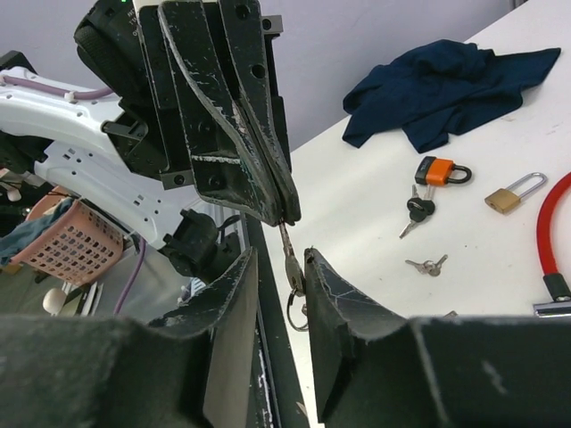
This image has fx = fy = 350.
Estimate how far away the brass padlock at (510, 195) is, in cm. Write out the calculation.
Actual size ~ 7.8 cm
Opposite edges: (492, 208), (543, 174)
Apparent size = sqrt((543 - 492)**2 + (208 - 174)**2) = 61 px
Distance = focal length * actual size / apparent size = 350 * 7.8 / 61 = 44.8 cm
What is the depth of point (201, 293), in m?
0.095
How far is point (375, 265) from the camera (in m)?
0.478
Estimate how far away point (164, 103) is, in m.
0.183
